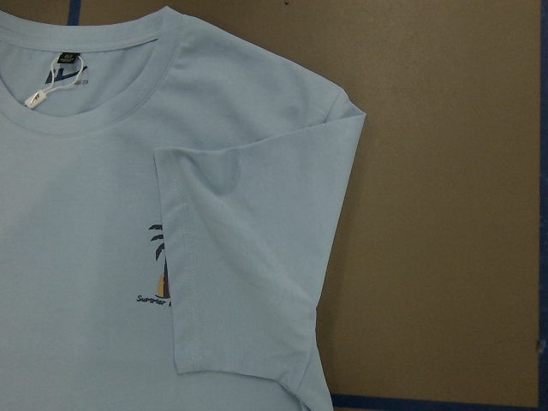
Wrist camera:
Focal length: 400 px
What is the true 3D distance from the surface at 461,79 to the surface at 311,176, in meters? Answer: approx. 0.147 m
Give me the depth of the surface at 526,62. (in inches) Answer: approx. 12.7 in
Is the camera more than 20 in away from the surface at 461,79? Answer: no
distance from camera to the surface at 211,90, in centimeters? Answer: approx. 33.2 cm
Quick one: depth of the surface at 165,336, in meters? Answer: approx. 0.314 m
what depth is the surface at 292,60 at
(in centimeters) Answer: approx. 33.3 cm
